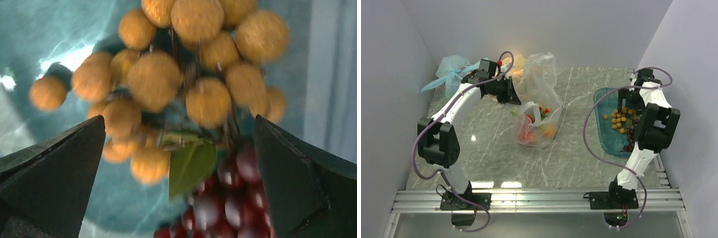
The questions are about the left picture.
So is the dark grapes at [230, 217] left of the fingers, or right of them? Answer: For the dark grapes at [230, 217], it's right.
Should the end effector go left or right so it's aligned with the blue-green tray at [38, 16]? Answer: The blue-green tray at [38, 16]? left.
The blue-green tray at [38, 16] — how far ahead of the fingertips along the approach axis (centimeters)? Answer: 6.7 centimeters in the pointing direction.
